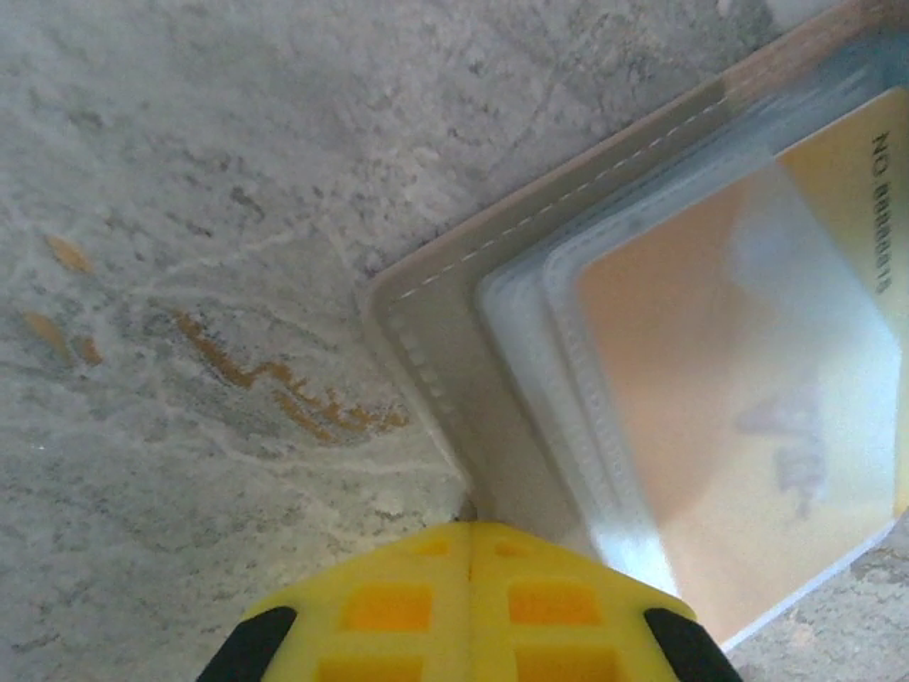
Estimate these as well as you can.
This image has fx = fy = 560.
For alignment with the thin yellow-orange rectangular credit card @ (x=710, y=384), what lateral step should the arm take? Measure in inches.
1.5 inches right
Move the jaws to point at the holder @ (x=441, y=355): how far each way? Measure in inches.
0.2 inches left; 1.4 inches up
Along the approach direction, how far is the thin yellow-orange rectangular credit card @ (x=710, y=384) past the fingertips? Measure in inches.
About 0.4 inches
